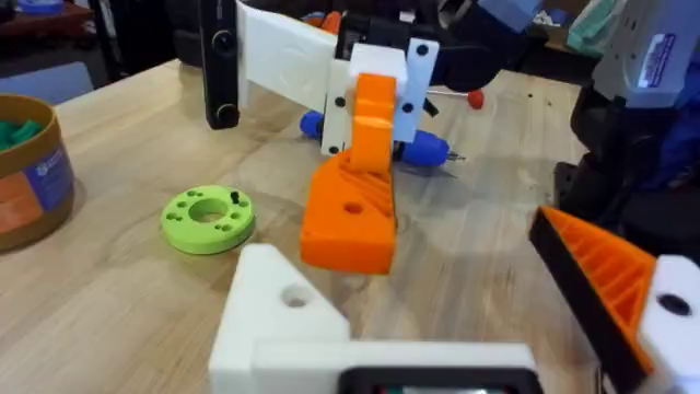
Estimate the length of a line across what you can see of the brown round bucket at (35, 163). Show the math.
Real span ~ 13.7 cm
Edge pixels: (37, 100), (37, 240)
Span in pixels = 240 - 100 = 140 px
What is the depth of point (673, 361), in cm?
10.6
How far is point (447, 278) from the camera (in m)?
0.380
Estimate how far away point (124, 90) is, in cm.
64.0
